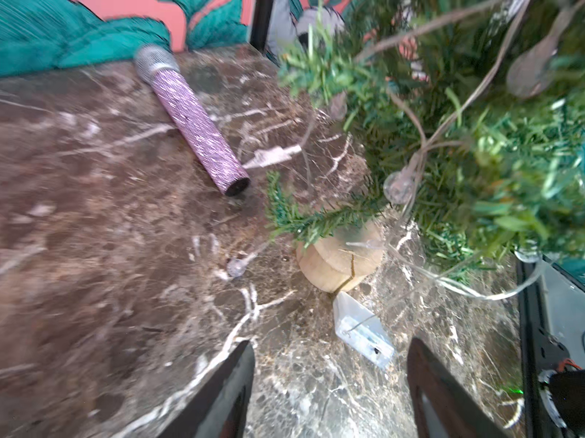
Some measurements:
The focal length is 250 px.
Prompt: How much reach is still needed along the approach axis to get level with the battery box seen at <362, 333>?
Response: 9.2cm

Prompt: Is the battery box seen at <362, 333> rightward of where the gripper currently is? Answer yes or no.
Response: yes

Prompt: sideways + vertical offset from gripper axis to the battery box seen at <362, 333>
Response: right: 3.0cm / down: 10.6cm

